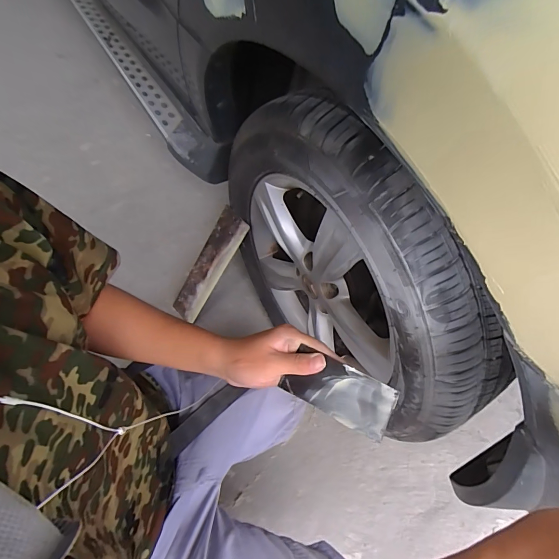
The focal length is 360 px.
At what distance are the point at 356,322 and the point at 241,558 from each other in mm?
397

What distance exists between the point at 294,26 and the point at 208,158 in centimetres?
58.1

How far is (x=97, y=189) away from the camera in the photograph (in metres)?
1.27

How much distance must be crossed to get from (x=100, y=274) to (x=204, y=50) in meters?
0.38

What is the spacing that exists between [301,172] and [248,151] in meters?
0.17

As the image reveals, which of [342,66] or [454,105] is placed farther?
[342,66]

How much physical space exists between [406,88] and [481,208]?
0.10 meters

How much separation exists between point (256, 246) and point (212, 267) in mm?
131

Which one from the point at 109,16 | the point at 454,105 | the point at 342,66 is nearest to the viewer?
the point at 454,105

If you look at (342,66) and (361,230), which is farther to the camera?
(361,230)

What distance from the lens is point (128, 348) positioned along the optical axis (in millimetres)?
443

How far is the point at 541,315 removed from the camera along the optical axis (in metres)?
0.26

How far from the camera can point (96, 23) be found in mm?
1202

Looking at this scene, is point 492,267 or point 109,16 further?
point 109,16

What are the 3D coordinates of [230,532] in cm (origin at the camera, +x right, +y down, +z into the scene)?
(-7.3, 37.9, 53.3)

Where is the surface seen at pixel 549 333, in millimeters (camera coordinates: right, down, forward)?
(199, 40, 262)

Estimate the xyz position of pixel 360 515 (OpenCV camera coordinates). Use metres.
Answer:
(0.183, 0.532, 0.801)

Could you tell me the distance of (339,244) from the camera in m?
0.55

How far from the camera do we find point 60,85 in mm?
1512

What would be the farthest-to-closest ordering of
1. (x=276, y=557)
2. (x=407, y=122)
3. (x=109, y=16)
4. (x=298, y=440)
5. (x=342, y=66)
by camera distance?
1. (x=109, y=16)
2. (x=298, y=440)
3. (x=276, y=557)
4. (x=342, y=66)
5. (x=407, y=122)

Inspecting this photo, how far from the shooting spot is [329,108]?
47.9cm

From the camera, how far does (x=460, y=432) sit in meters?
0.90

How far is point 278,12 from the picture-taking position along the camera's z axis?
1.117 feet
